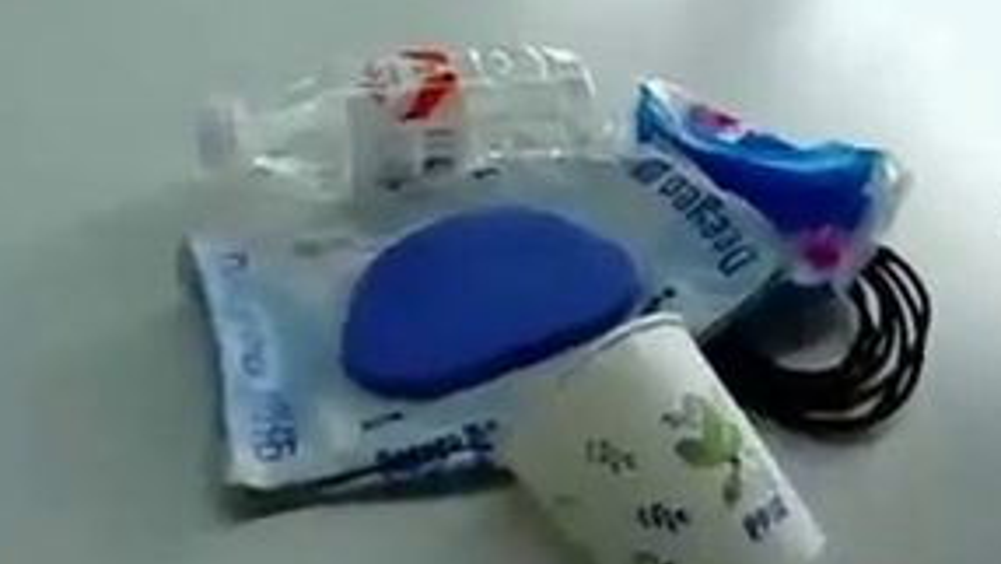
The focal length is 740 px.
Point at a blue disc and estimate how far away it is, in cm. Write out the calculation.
Location: (488, 292)
Edge pixels: (343, 347), (614, 242)
Size in the image = √((614 - 343)² + (347 - 242)²) = 291 px
Real size ≈ 11.0 cm
Distance = focal length · real size / size in the image = 740 · 11.0 / 291 = 28.0 cm
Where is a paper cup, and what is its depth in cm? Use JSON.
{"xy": [628, 436], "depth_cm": 18.0}
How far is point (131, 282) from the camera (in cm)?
29.0
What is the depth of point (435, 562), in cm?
21.3
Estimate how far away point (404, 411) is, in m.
0.240
